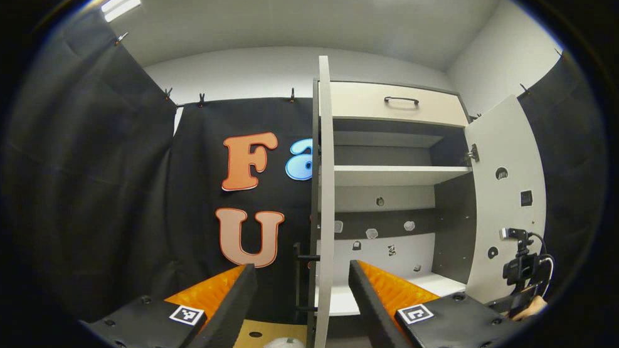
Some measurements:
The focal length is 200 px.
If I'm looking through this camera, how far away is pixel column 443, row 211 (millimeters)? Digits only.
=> 650
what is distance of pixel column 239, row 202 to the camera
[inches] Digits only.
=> 30.2
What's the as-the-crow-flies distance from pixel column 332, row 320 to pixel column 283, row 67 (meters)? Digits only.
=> 2.018
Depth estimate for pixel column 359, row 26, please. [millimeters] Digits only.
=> 1432
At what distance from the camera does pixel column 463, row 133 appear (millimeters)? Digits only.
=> 504
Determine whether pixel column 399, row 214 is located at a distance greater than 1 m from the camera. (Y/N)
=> N
